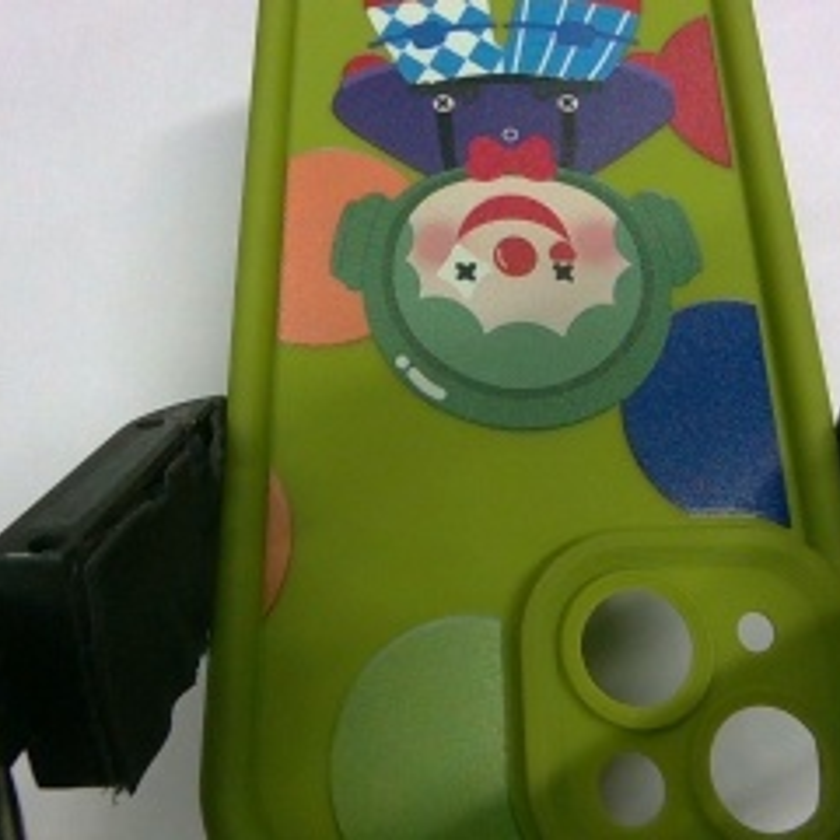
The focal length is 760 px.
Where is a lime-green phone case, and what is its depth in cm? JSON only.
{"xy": [544, 638], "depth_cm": 7.9}
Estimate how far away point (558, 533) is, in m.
0.083
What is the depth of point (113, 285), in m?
0.161
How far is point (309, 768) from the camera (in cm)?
7.5
